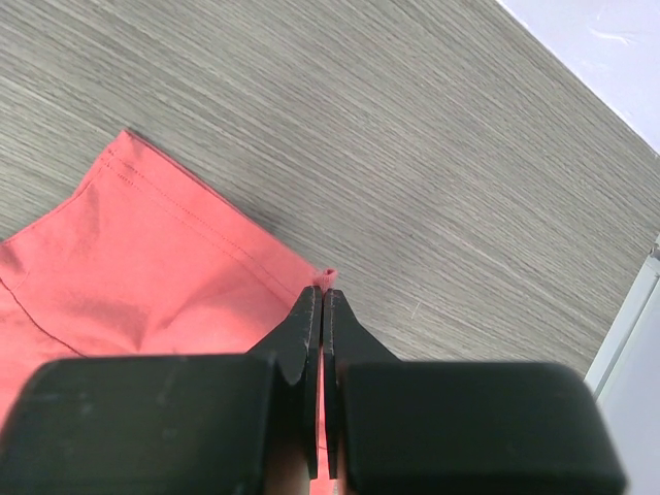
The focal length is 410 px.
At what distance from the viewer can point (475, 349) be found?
0.297 m

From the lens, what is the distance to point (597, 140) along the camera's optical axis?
30.6cm

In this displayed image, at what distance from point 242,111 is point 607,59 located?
0.800 ft

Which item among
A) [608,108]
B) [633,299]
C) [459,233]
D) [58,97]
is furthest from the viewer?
[633,299]

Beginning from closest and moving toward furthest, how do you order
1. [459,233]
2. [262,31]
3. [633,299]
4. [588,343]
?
[262,31] → [459,233] → [588,343] → [633,299]

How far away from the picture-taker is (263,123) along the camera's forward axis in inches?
9.04

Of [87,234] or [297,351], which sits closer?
[297,351]

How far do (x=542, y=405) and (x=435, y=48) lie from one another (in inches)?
10.55

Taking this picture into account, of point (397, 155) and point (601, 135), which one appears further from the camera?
point (601, 135)

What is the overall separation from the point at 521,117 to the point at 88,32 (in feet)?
0.881

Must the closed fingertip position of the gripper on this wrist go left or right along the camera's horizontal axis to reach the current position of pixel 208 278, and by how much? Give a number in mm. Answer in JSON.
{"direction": "left", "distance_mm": 67}

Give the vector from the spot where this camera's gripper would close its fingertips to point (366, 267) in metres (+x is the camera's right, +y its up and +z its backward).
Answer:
(0.025, 0.005, -0.112)

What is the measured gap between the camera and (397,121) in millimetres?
255

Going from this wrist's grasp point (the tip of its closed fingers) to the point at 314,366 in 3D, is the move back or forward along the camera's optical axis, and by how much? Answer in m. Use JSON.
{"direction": "back", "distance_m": 0.069}

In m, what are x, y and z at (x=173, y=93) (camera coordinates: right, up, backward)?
(-0.084, 0.082, -0.214)

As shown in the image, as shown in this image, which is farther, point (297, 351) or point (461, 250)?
point (461, 250)

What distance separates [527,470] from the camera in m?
0.030

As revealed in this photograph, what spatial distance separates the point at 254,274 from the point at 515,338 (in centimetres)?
20.6

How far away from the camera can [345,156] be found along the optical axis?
0.811 feet

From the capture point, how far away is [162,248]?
0.220m

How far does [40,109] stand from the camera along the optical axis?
0.196m

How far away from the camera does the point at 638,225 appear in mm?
331

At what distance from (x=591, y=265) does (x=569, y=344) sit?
0.219 ft

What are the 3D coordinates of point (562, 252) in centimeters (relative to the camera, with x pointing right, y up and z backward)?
(17.9, -0.4, -31.0)

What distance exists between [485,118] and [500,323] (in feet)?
0.489

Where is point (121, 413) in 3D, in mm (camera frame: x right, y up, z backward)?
(-17, -13, -32)

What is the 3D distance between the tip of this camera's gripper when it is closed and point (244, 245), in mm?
98
